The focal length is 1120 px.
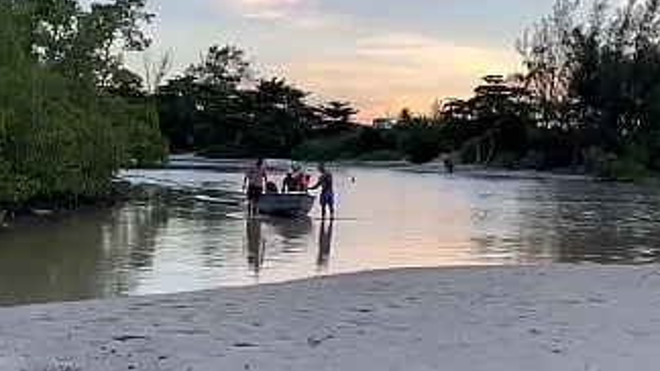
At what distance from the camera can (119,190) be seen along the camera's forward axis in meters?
36.8

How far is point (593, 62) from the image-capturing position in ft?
244

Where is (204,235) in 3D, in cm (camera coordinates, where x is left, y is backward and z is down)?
(254, -2263, 101)

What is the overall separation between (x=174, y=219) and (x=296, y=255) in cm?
947

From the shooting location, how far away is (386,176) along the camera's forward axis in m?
63.5

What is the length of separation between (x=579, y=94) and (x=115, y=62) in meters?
44.5

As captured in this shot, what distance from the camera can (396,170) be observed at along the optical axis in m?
77.0

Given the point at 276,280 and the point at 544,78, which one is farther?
the point at 544,78

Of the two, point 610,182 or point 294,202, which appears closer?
point 294,202

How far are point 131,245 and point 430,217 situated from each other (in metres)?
11.4

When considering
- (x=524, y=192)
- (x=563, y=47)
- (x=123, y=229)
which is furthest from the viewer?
(x=563, y=47)

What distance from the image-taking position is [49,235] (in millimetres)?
23514

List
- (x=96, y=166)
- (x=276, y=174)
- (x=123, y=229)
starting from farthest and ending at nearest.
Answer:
(x=276, y=174) → (x=96, y=166) → (x=123, y=229)

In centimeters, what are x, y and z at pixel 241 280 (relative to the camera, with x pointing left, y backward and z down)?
(120, -1511, 128)

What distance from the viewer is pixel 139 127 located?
121ft

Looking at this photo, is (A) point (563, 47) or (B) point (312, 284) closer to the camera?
(B) point (312, 284)

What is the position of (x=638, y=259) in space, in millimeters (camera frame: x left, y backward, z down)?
(-5481, -20127, 1330)

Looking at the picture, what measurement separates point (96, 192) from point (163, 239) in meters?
12.7

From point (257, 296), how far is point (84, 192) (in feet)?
72.6

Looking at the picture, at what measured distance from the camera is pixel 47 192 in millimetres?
31134

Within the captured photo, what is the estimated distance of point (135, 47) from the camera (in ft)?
121

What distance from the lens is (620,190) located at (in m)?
52.4

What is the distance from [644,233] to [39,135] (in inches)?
600
